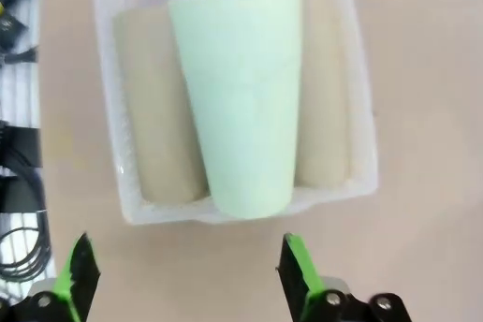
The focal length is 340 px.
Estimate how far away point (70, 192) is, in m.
0.342
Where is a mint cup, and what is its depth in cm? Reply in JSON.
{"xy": [241, 100], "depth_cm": 19.0}
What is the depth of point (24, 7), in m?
0.493
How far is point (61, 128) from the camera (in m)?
0.344
